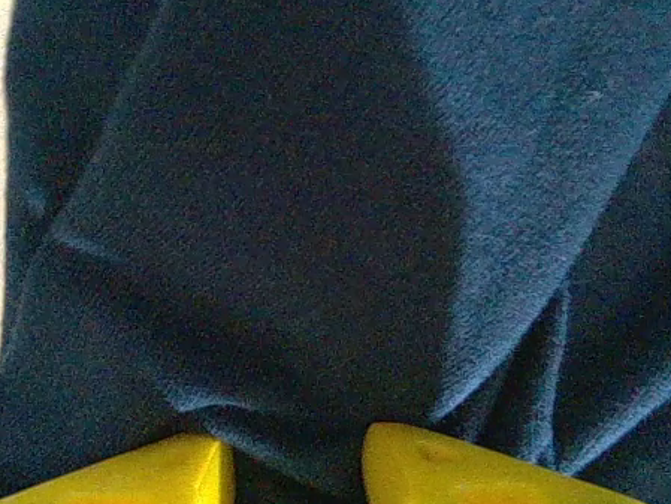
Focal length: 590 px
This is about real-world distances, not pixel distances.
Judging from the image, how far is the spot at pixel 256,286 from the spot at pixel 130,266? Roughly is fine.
approximately 0.02 meters
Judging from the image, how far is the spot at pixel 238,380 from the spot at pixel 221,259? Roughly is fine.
approximately 0.02 meters
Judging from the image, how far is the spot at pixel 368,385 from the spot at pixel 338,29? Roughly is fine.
approximately 0.05 meters
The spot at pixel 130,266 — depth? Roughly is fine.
approximately 0.08 meters
